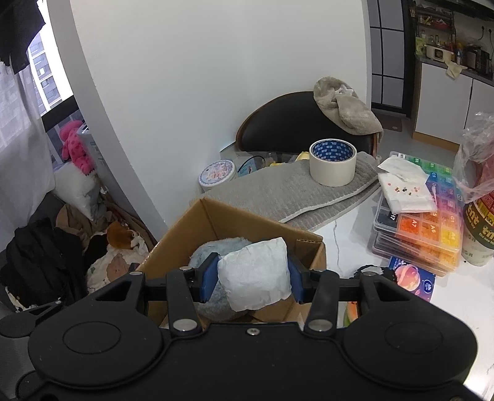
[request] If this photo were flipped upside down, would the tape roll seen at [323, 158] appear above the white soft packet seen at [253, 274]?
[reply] no
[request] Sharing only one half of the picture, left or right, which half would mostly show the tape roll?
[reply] right
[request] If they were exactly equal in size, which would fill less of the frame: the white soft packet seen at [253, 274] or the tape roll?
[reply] the tape roll
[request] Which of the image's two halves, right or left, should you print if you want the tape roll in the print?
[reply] right
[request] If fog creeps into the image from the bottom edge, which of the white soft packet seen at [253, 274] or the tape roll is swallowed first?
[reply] the white soft packet
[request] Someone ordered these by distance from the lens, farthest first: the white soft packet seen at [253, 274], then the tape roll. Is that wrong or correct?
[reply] wrong
